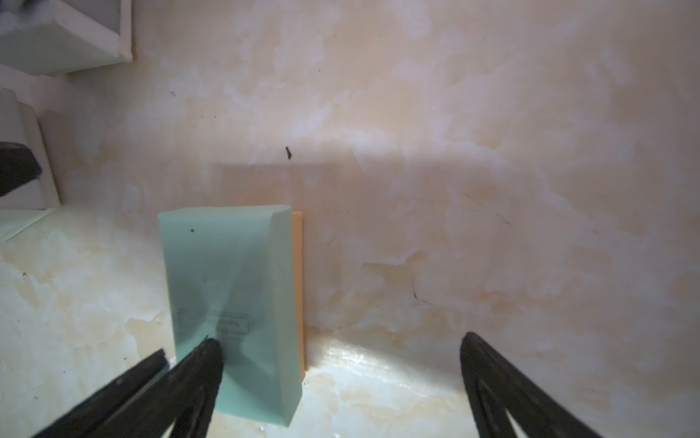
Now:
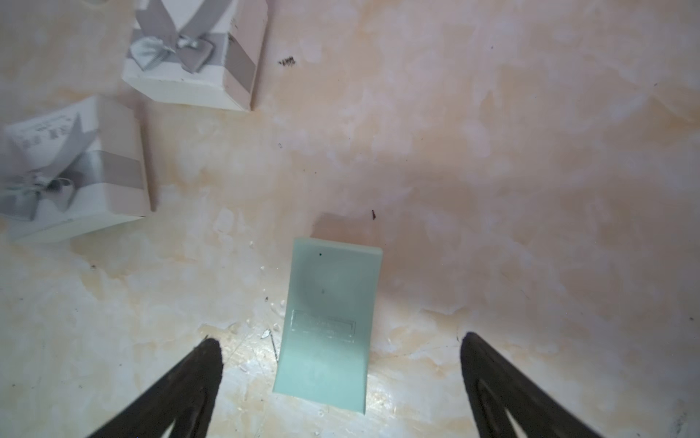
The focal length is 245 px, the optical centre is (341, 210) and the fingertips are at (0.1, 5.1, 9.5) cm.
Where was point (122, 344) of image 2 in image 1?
[62, 350]
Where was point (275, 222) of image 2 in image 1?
[181, 188]
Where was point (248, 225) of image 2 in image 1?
[155, 197]
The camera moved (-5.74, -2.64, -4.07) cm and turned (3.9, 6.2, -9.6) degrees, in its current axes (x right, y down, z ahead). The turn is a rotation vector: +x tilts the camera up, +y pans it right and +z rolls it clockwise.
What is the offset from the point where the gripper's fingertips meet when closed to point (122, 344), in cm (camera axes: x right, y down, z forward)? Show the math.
Match in image 1: (62, 350)
Lens distortion: small
Without the rotation = (62, 350) rotated by (-3.9, -6.2, 9.6) degrees = (-48, 336)
Disparity in x = -48 - 122 = -170 px
Pixels from centre = -48 - 341 = -389 px
Depth = (focal length * move right - pixels from centre * move ahead) / disparity = (245 * (-5.74) - (-389) * (-4.07)) / (-170) = (-1406.3 - 1583.23) / (-170) = -2989.53 / (-170) = 17.6 cm
Right of the camera: about -15.7 cm
Down from the camera: about 9.0 cm
Offset = (right, down, depth) - fingertips = (-15.7, 9.0, 17.6) - (0.1, 5.1, 9.5) = (-15.8, 3.9, 8.1) cm
Would closing now pinch that exact spot? no
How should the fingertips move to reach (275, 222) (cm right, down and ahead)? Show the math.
Match in image 1: (181, 188)
Lens distortion: small
Without the rotation = (181, 188) rotated by (-3.9, -6.2, 9.6) degrees = (147, 173)
Disparity in x = 147 - 275 = -128 px
Pixels from centre = 147 - 341 = -194 px
Depth = (focal length * move right - pixels from centre * move ahead) / disparity = (245 * (-5.74) - (-194) * (-4.07)) / (-128) = (-1406.3 - 789.58) / (-128) = -2195.88 / (-128) = 17.2 cm
Right of the camera = (x - centre x) * depth / focal length = (275 - 341) * 17.2 / 245 = -4.6 cm
Down from the camera = (y - centre y) * depth / focal length = (222 - 210) * 17.2 / 245 = 0.8 cm
Offset = (right, down, depth) - fingertips = (-4.6, 0.8, 17.2) - (0.1, 5.1, 9.5) = (-4.7, -4.3, 7.7) cm
Would closing now pinch that exact spot? no
